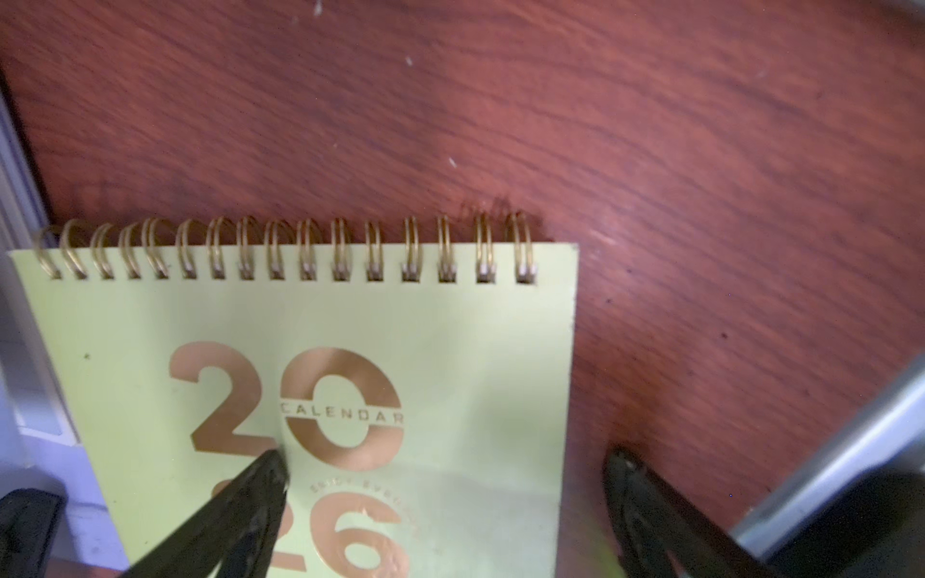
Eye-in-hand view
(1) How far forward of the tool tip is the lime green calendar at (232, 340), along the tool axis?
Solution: Roughly 0.8 centimeters
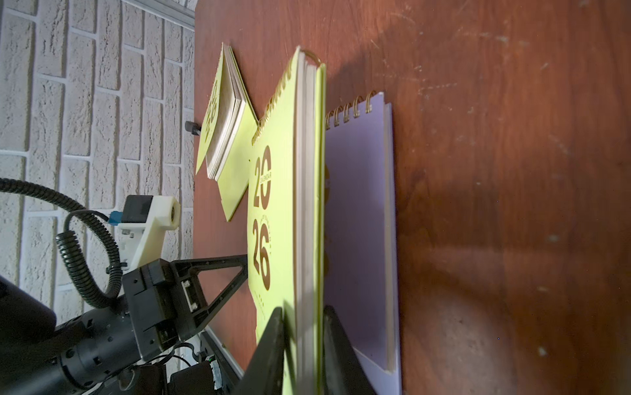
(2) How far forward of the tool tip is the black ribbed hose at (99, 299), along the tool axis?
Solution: Roughly 7.0 centimeters
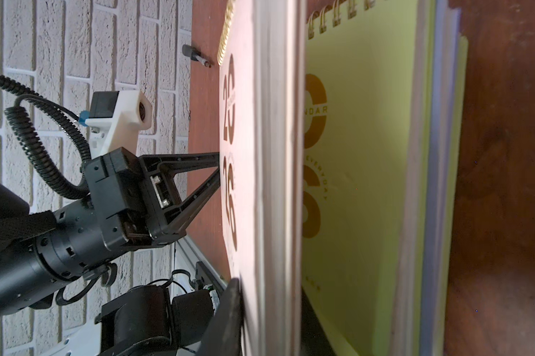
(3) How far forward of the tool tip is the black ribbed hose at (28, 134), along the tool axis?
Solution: Roughly 8.4 centimeters
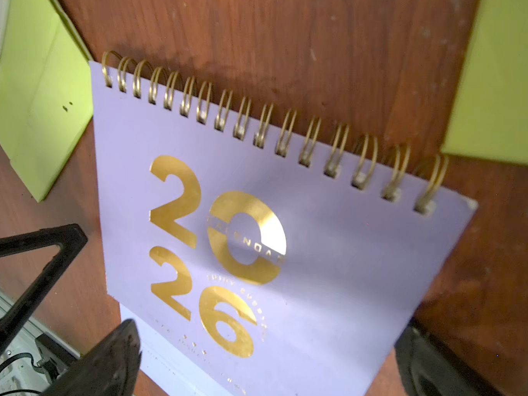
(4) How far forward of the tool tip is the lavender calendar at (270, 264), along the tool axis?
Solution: Roughly 1.7 centimeters
